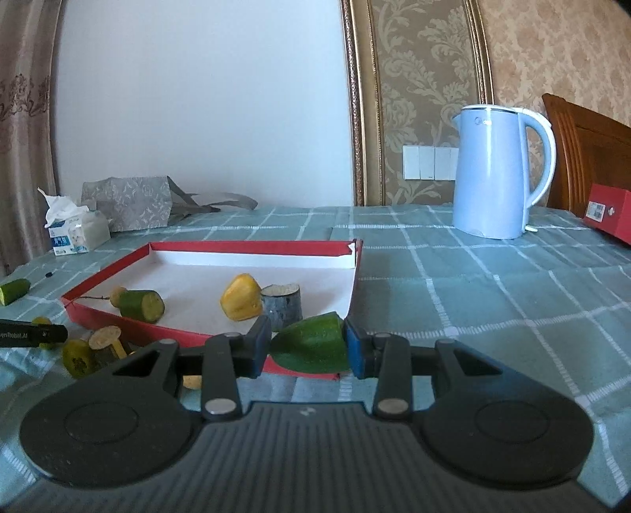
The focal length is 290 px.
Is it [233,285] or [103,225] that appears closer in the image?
[233,285]

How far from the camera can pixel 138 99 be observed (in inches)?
31.81

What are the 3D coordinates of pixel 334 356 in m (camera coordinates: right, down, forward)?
(0.012, 0.046, 0.121)

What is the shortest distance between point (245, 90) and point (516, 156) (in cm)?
73.4

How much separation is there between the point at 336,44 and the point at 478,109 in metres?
0.499

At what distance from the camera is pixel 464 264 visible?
0.351m

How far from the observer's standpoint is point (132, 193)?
1.963 feet

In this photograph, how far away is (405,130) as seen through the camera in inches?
27.11

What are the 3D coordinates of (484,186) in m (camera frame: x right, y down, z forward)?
(0.306, -0.109, 0.433)

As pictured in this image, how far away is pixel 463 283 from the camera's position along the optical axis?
12.06 inches

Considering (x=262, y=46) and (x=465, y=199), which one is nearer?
(x=465, y=199)

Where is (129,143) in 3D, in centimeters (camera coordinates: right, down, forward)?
(-63.3, -38.0, 86.4)

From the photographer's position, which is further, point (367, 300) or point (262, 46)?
point (262, 46)

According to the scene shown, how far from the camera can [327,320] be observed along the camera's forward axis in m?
0.128

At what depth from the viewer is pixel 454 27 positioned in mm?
564

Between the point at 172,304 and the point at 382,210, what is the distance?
0.487 meters

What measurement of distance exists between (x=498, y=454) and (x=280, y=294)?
218mm

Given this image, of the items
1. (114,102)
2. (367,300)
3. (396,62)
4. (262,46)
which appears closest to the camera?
(367,300)

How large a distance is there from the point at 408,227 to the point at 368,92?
0.386 m

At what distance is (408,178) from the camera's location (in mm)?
728

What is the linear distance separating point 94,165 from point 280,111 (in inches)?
30.66

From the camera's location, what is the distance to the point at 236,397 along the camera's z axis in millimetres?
60

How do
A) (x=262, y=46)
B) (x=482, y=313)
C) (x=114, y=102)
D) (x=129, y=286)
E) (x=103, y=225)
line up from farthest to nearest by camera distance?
1. (x=114, y=102)
2. (x=262, y=46)
3. (x=103, y=225)
4. (x=129, y=286)
5. (x=482, y=313)
